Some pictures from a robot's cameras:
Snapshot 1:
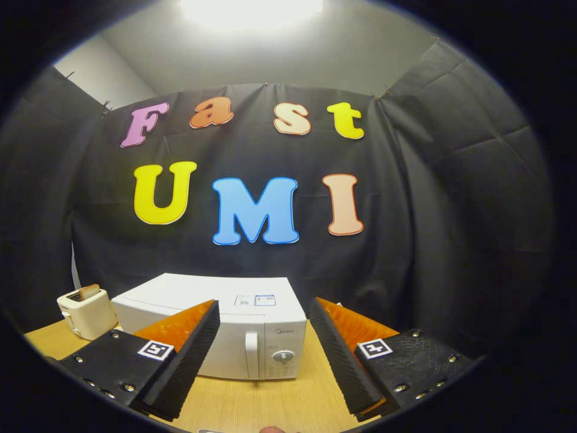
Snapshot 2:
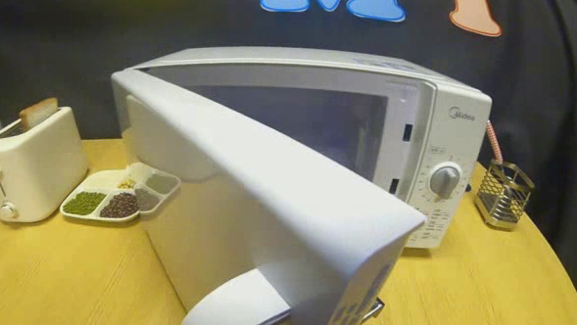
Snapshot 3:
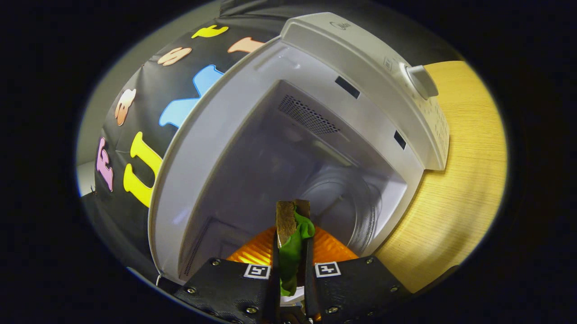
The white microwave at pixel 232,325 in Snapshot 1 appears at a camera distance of 10 inches.
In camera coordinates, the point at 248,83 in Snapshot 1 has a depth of 35 inches.
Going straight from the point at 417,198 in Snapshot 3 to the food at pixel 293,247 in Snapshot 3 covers 7 inches.
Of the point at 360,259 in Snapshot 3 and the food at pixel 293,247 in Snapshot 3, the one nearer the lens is the point at 360,259 in Snapshot 3.
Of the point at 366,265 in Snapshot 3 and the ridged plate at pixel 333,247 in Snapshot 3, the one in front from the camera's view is the point at 366,265 in Snapshot 3.
